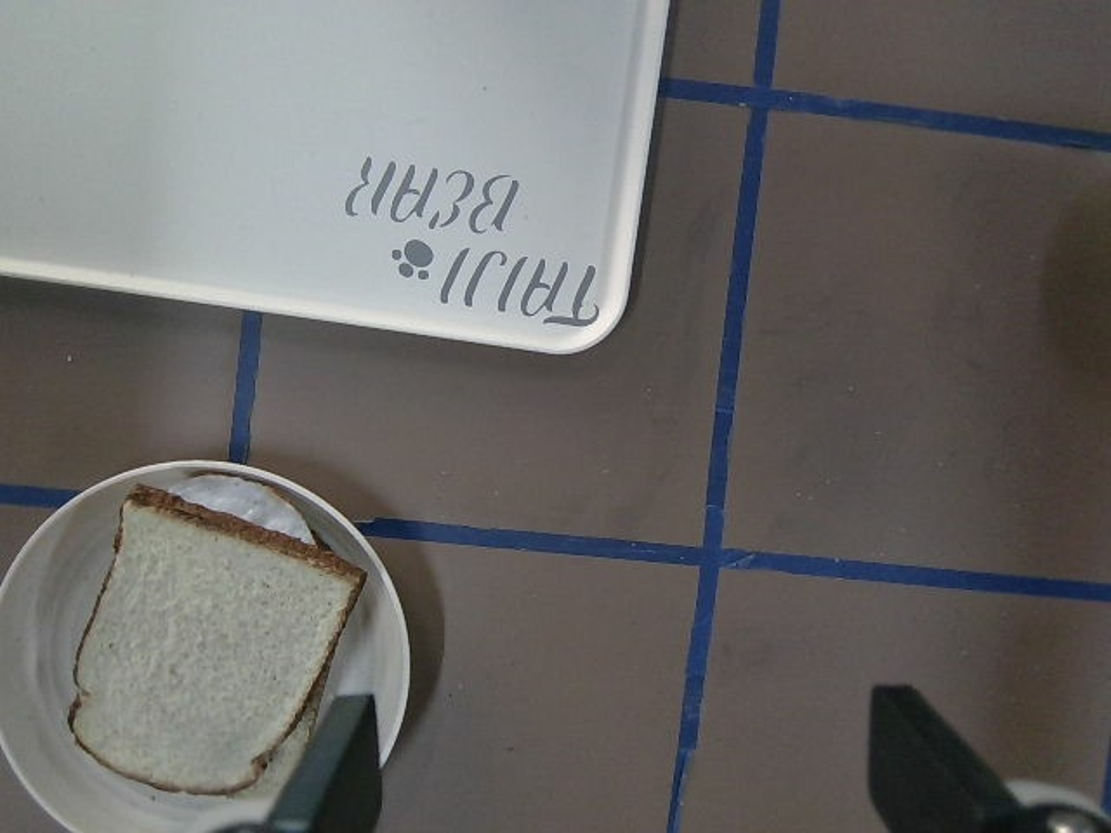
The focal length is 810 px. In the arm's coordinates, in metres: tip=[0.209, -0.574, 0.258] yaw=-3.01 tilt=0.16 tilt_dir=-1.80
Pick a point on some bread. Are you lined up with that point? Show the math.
Bread: pixel (217, 616)
Spot straight below the gripper: (556, 547)
Error right in the picture: about -0.156 m
Error up in the picture: about -0.022 m
Picture right, in the arm's axes = (cos(yaw), sin(yaw)) = (cos(-3.01), sin(-3.01)) = (-0.991, -0.131)
Picture up, in the arm's axes = (-sin(yaw), cos(yaw)) = (0.131, -0.991)
Move = error right * picture right + error up * picture up = -0.156 * (-0.991, -0.131) + (-0.022) * (0.131, -0.991) = (0.152, 0.042) m
Target = tip + move = (0.209, -0.574) + (0.152, 0.042) = (0.361, -0.532) m
Length of the move = sqrt(0.152^2 + 0.042^2) = 0.158 m
Lined up (within 0.02 m)? 0.158 >= 0.02, so no
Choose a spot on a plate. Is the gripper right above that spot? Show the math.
Plate: pixel (56, 577)
Spot straight below the gripper: (556, 547)
Error right in the picture: about -0.246 m
Error up in the picture: about -0.007 m
Picture right, in the arm's axes = (cos(yaw), sin(yaw)) = (cos(-3.01), sin(-3.01)) = (-0.991, -0.131)
Picture up, in the arm's axes = (-sin(yaw), cos(yaw)) = (0.131, -0.991)
Move = error right * picture right + error up * picture up = -0.246 * (-0.991, -0.131) + (-0.007) * (0.131, -0.991) = (0.243, 0.039) m
Target = tip + move = (0.209, -0.574) + (0.243, 0.039) = (0.452, -0.535) m
Length of the move = sqrt(0.243^2 + 0.039^2) = 0.246 m
Lined up (within 0.02 m)? 0.246 >= 0.02, so no
